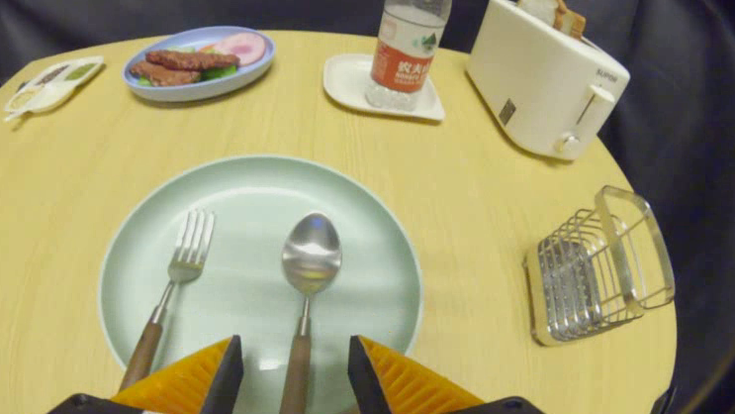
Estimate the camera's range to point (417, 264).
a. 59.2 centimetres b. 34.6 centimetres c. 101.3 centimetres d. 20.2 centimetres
d. 20.2 centimetres
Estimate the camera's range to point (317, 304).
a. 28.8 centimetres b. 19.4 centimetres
b. 19.4 centimetres
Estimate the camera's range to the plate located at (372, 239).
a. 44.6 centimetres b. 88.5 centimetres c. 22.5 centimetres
c. 22.5 centimetres
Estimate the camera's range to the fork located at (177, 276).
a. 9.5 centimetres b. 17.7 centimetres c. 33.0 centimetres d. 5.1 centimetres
b. 17.7 centimetres
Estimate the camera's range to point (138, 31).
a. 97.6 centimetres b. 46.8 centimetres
b. 46.8 centimetres
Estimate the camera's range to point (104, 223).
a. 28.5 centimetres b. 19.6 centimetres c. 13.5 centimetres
b. 19.6 centimetres
